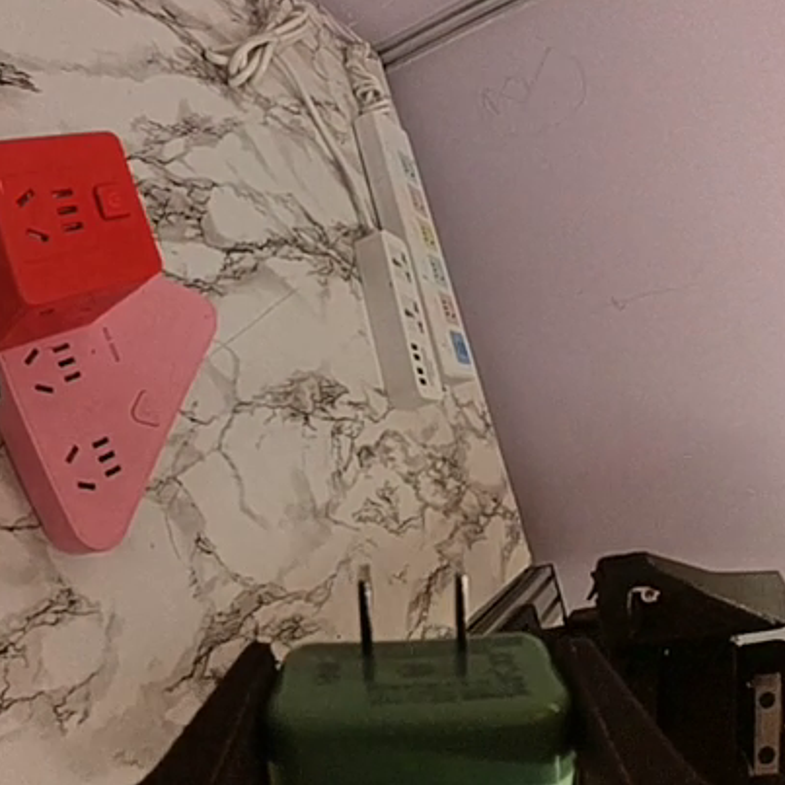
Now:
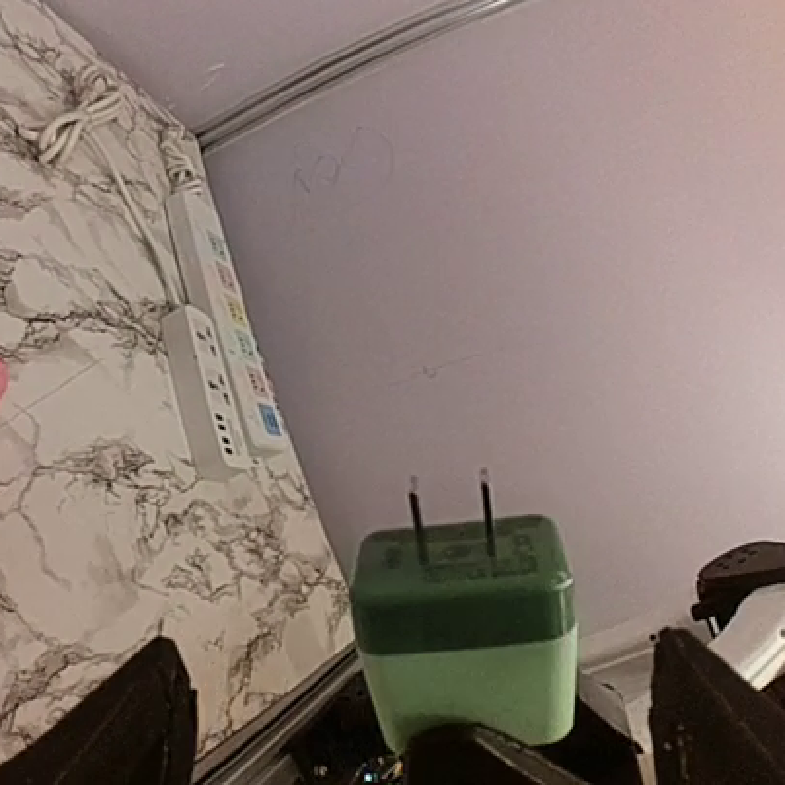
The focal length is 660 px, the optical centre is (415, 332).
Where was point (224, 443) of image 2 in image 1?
[419, 373]
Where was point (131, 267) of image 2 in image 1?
[324, 191]
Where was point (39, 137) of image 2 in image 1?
[229, 61]
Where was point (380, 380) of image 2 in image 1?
[568, 309]
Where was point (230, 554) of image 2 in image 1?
[417, 485]
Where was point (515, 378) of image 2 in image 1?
[704, 317]
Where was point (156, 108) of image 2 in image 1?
[339, 25]
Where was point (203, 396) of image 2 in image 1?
[399, 325]
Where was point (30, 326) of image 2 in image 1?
[228, 257]
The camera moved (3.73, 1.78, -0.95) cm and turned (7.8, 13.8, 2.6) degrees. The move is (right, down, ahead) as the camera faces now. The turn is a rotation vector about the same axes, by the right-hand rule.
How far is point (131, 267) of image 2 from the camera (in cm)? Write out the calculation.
Same point in image 1: (324, 191)
Lens distortion: too large to triangulate
Estimated depth ≈ 56.4 cm
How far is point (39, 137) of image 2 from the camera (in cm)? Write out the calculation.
Same point in image 1: (229, 61)
Lens distortion: too large to triangulate
Estimated depth ≈ 47.3 cm
